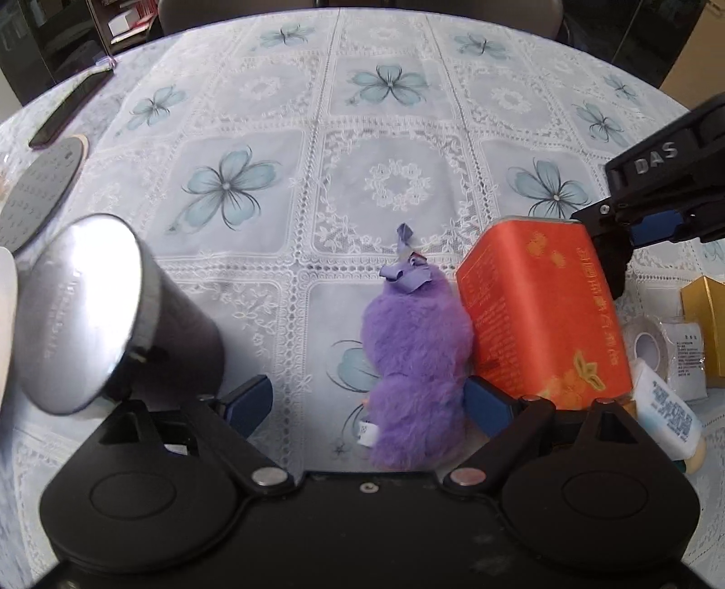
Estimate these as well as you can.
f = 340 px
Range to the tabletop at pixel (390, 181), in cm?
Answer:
22.9 cm
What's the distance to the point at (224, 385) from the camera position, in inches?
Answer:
6.8 in
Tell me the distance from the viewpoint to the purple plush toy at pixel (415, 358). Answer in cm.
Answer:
14.4 cm
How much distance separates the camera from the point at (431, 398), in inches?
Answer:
5.5 in
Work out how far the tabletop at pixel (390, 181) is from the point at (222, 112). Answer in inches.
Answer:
7.1 in
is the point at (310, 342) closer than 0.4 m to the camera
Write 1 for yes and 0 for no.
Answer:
1
